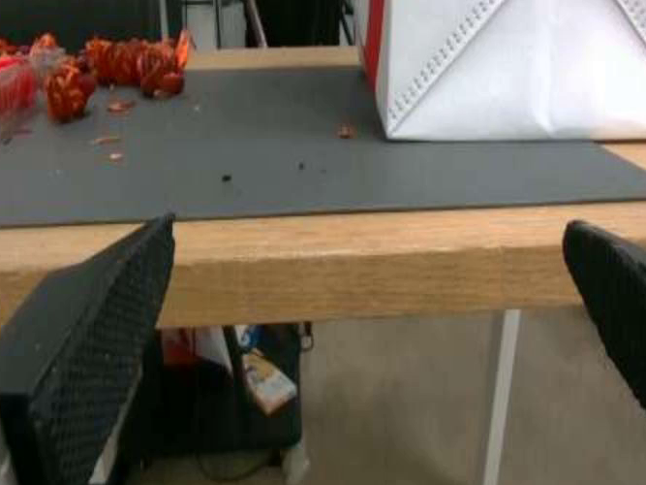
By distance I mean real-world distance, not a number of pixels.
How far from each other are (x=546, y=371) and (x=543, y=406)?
14.5 centimetres

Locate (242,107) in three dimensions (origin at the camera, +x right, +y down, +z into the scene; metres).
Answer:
(-0.066, -0.084, 0.378)

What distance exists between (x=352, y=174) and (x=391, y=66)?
65 mm

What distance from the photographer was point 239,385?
1.216 metres

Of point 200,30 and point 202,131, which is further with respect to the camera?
point 200,30

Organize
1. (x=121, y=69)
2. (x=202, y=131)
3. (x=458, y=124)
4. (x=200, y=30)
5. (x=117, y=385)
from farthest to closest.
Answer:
(x=200, y=30)
(x=121, y=69)
(x=202, y=131)
(x=458, y=124)
(x=117, y=385)

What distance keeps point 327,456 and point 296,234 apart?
1.073 metres

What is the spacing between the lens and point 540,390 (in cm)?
134.6

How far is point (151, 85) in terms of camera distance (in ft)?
1.414

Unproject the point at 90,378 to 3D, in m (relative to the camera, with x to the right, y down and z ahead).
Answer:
(-0.041, 0.018, 0.083)

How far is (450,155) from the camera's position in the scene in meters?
0.254

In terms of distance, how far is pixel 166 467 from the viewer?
115.3 cm

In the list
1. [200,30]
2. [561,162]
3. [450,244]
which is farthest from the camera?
[200,30]

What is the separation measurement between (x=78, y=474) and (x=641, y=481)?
4.448ft

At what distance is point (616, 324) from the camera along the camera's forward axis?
100 mm

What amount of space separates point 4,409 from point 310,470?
1.148 metres

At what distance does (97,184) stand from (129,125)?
115 millimetres

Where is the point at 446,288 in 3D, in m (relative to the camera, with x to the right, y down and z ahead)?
(0.045, 0.012, 0.172)

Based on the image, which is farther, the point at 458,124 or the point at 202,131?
the point at 202,131

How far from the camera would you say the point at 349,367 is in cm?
144.8

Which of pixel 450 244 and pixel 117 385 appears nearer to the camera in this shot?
pixel 117 385

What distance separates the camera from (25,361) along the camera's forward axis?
0.074 m

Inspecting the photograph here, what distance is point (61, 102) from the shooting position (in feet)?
1.145
